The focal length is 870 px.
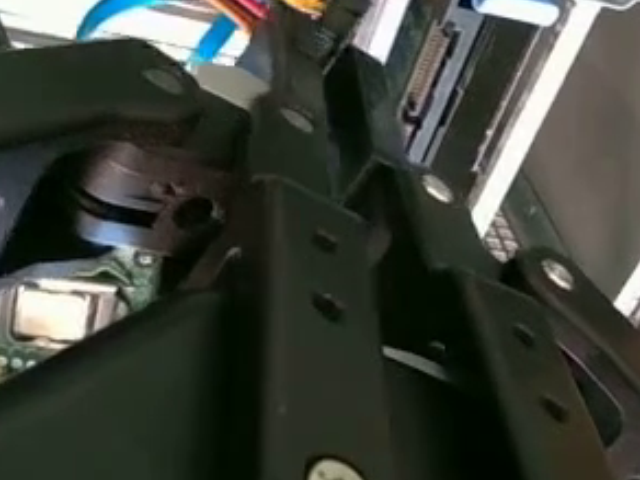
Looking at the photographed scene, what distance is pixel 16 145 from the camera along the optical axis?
9.1 centimetres

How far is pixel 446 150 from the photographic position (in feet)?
0.683

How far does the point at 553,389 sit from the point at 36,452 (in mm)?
55

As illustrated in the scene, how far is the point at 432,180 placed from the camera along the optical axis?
134mm

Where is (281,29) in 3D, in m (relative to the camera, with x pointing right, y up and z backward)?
(-0.007, 0.037, -0.148)

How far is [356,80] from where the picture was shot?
0.503 feet

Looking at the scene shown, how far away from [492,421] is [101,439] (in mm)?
40

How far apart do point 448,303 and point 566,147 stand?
21.2cm

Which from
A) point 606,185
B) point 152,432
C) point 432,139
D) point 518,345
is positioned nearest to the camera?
point 152,432

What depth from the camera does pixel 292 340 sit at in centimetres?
8.1

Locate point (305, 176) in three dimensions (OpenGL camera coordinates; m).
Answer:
(-0.002, 0.008, -0.114)

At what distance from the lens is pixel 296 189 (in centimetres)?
10.4

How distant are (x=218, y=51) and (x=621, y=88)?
0.129 metres

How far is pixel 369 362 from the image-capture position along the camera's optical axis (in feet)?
0.279

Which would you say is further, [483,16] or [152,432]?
[483,16]

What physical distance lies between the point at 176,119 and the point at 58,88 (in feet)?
0.053

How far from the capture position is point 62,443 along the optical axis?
2.76 inches

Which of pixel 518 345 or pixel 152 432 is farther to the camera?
pixel 518 345

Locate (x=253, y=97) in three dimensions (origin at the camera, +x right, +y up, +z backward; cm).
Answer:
(-1.0, 2.1, -12.8)

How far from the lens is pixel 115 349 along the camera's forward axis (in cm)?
8.1

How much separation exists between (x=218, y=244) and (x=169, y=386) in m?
0.027

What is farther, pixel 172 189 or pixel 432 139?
pixel 432 139

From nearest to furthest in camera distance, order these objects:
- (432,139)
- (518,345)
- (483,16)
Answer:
(518,345) → (483,16) → (432,139)
